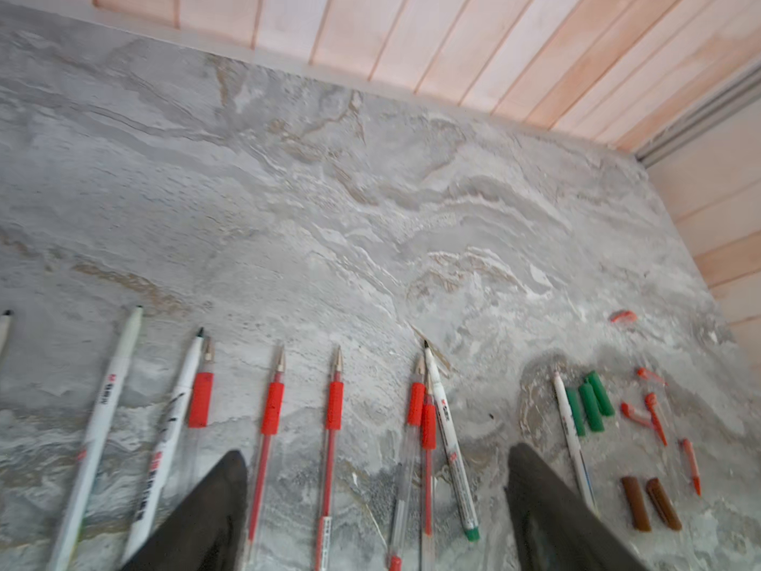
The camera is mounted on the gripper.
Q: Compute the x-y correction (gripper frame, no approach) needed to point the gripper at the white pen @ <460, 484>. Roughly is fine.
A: Go 2 in to the right and 7 in down.
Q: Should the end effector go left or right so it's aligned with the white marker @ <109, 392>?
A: Going by the photo, left.
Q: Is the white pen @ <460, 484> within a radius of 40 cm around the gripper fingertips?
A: yep
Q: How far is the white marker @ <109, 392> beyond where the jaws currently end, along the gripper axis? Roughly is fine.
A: Looks like 3 in.
